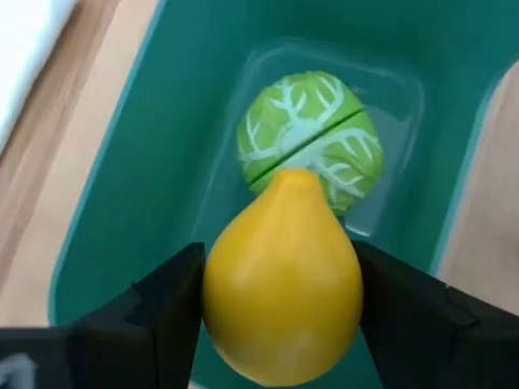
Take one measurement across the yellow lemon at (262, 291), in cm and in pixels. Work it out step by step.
Physical size ≈ 4.2 cm
Opposite edges: (204, 320), (351, 247)
Size in the image = √((351 - 204)² + (320 - 247)²) = 164 px
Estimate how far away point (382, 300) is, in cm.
8.3
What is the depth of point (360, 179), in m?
0.112
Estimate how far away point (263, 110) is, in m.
0.117
